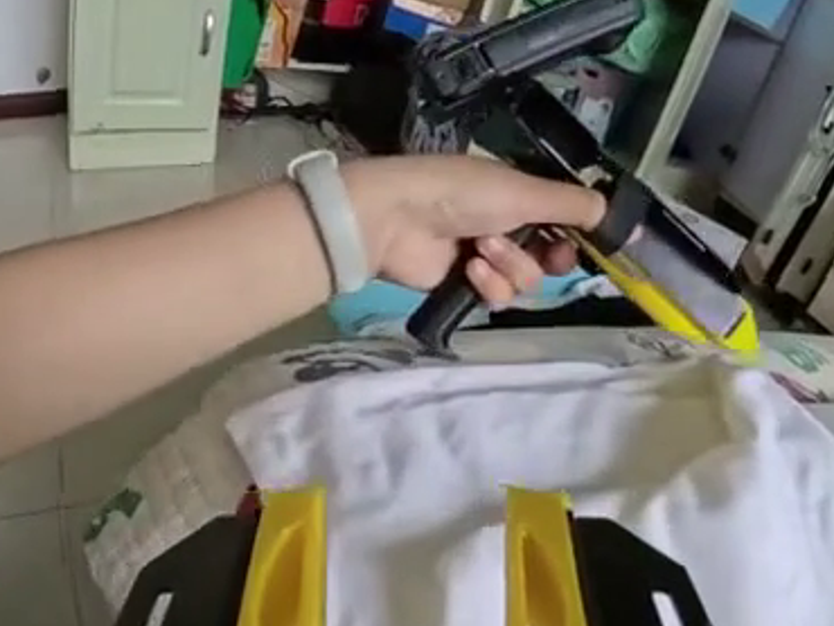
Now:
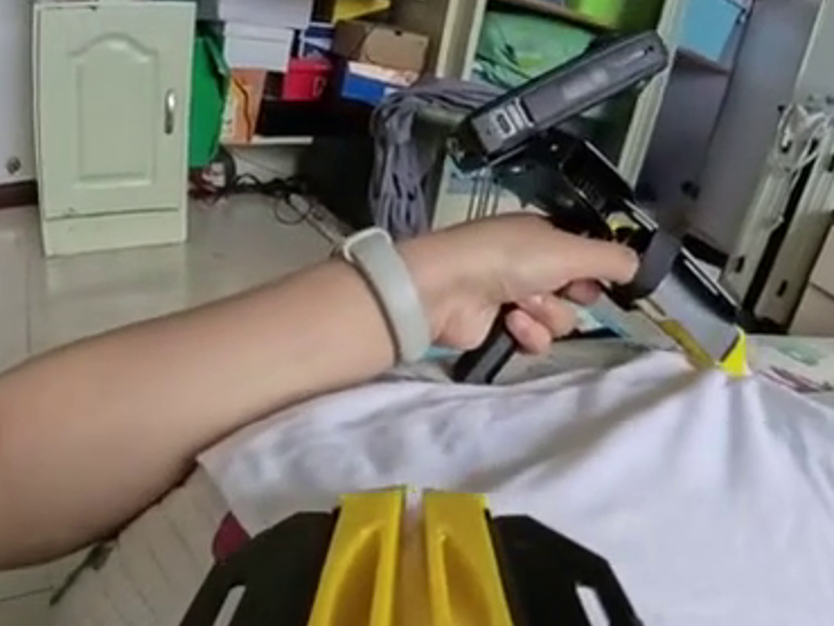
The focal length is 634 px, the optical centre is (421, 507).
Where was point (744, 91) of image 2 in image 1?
[794, 64]
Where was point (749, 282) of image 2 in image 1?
[774, 256]
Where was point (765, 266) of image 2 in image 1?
[792, 243]
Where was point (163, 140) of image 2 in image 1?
[198, 60]
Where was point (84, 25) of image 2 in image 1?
out of view
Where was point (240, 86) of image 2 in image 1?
[280, 10]
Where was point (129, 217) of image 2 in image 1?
[158, 134]
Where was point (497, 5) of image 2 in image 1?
out of view
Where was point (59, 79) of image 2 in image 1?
out of view
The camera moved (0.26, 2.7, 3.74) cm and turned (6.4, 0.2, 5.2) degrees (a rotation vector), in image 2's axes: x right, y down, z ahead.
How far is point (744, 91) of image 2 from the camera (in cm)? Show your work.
Same point in image 1: (794, 64)
Lens distortion: too large to triangulate
Depth by eye ≈ 207.7 cm
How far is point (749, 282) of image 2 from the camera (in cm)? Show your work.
Same point in image 1: (774, 256)
Lens distortion: too large to triangulate
Depth by eye ≈ 203.4 cm
